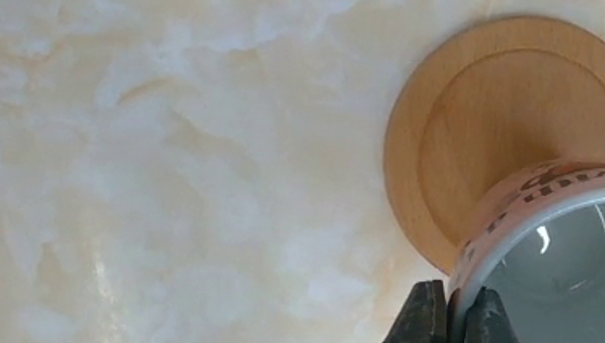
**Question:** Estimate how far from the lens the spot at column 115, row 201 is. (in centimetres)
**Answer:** About 23.6 cm from the camera.

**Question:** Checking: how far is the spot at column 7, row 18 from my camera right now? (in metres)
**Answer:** I'd estimate 0.231 m.

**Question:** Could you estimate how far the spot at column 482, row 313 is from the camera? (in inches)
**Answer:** I'd say 4.6 in.

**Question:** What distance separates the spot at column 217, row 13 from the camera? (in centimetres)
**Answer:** Depth: 22.5 cm.

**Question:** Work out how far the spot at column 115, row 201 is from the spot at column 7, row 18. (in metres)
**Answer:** Just about 0.061 m.

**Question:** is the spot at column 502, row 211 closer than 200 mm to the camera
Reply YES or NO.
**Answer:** YES

